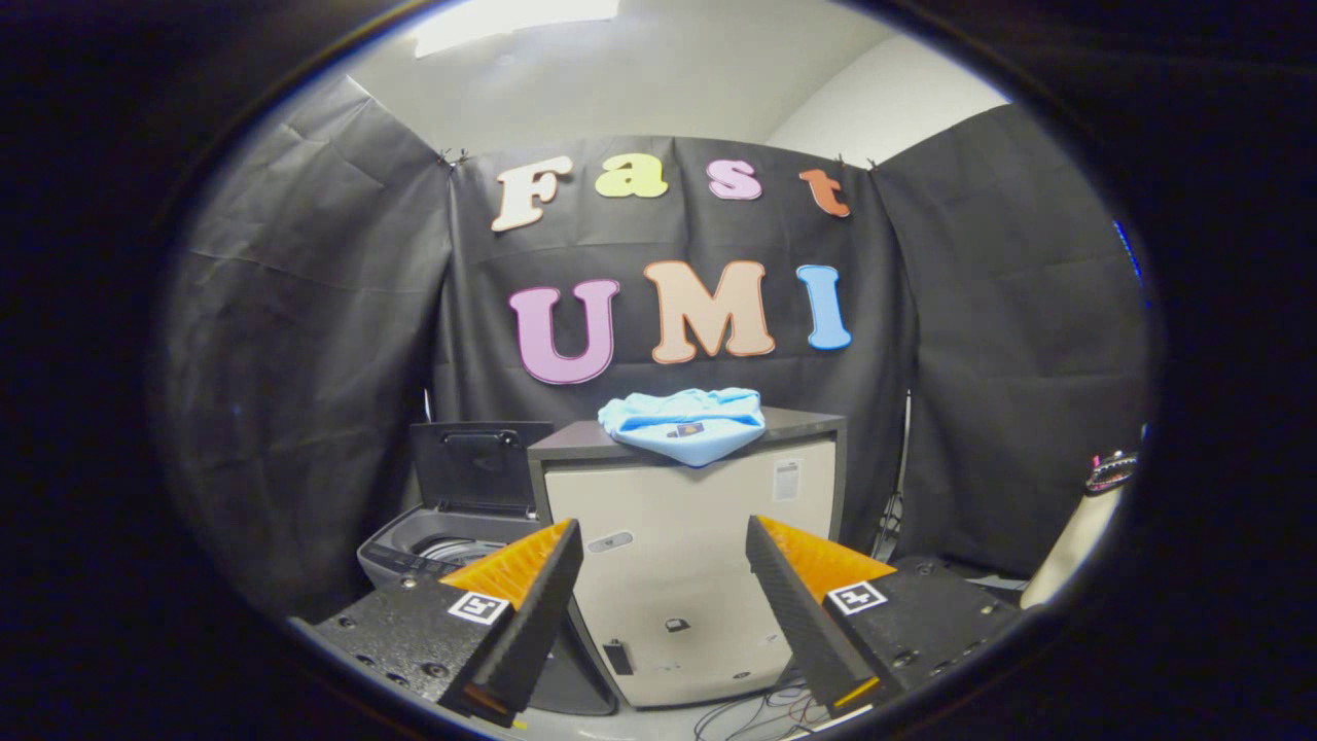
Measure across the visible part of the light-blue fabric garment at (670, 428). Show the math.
Physical size ≈ 16.8 cm
Edge pixels: (606, 430), (765, 426)
Size in pixels = √((765 - 606)² + (430 - 426)²) = 159 px
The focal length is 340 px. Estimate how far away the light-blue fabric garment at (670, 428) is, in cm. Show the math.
Distance from the camera = focal length × physical size / size in pixels = 340 × 16.8 / 159 = 35.9 cm
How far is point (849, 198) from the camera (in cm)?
88.1
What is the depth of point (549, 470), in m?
0.353
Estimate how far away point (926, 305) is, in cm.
80.3
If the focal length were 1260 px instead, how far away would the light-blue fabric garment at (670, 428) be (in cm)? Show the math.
Distance from the camera = focal length × physical size / size in pixels = 1260 × 16.8 / 159 = 133.1 cm
